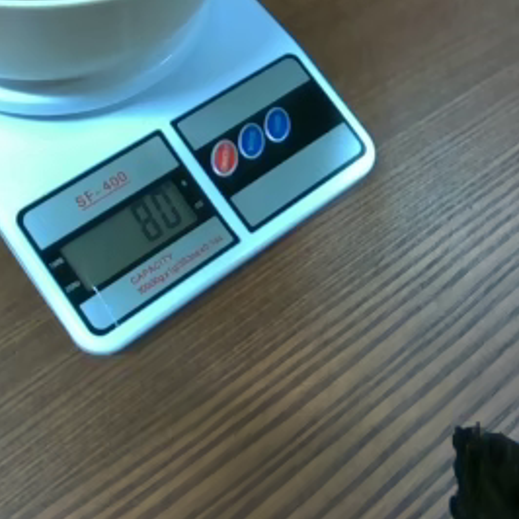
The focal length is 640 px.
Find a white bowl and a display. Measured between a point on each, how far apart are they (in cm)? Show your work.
White bowl: pixel (18, 39), depth ≈ 18.6 cm
Display: pixel (139, 231), depth ≈ 24.2 cm
Difference across the image ≈ 6.5 cm
Depth difference = 24.2 − 18.6 = 5.6 cm
Distance = √(difference across the image² + depth difference²) = √(6.5² + 5.6²) = 8.6 cm
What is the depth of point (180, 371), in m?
0.245
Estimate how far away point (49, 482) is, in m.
0.224
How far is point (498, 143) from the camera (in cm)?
30.2
